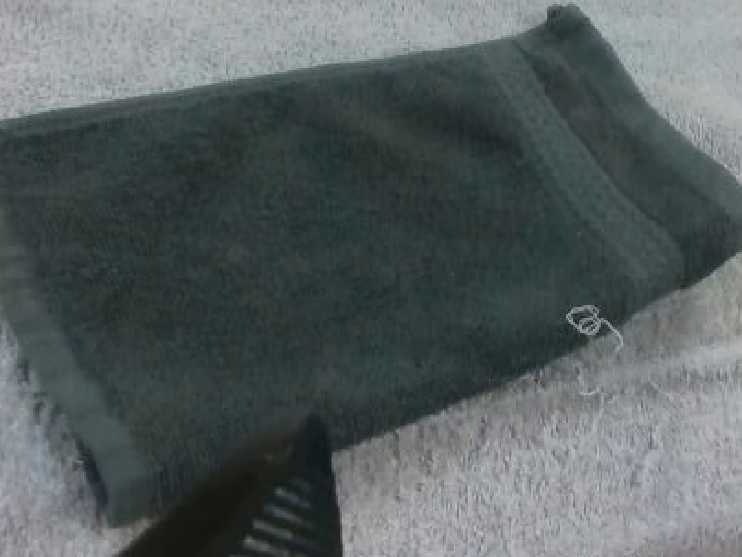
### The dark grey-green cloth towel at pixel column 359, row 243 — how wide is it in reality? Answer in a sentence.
From the image, the width of the dark grey-green cloth towel at pixel column 359, row 243 is estimated at 12 cm.

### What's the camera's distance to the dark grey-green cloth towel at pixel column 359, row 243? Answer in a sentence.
Along the camera's viewing axis, the dark grey-green cloth towel at pixel column 359, row 243 is 34 cm out.

